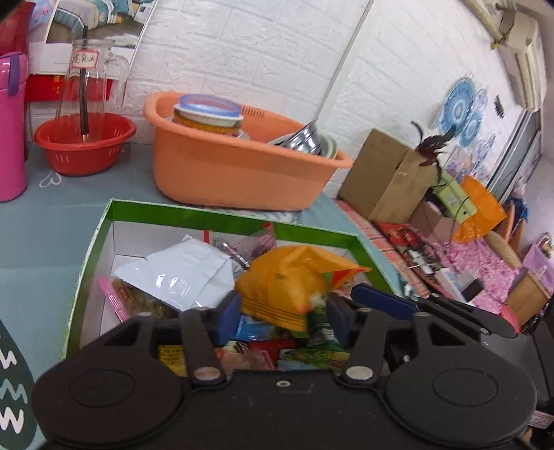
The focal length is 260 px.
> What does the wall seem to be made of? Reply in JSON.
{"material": "white-painted brick"}
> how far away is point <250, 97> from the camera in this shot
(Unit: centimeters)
roughly 47.7 cm
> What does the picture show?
A black gripper is at a green-rimmed box of colourful packets, with an orange tub and a red basket behind it.
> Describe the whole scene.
A green-rimmed box full of assorted packets sits on a grey-blue surface, with a black gripper in front of it. Behind it are a large orange tub holding some containers and a red basket with a clear jug, against a white brick wall. Cardboard boxes and other household clutter are off to the right.
